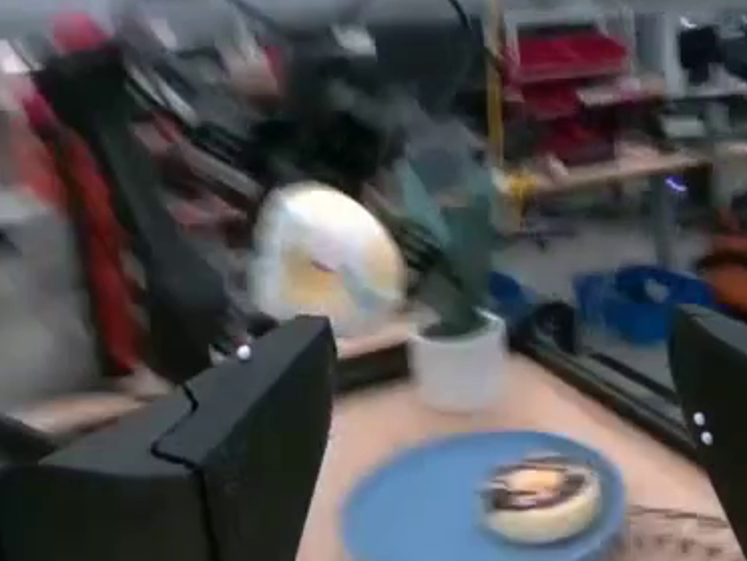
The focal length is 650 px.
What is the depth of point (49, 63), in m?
0.602
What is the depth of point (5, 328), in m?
3.586
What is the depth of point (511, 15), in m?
4.700
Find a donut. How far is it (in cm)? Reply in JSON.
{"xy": [541, 495], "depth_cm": 43.2}
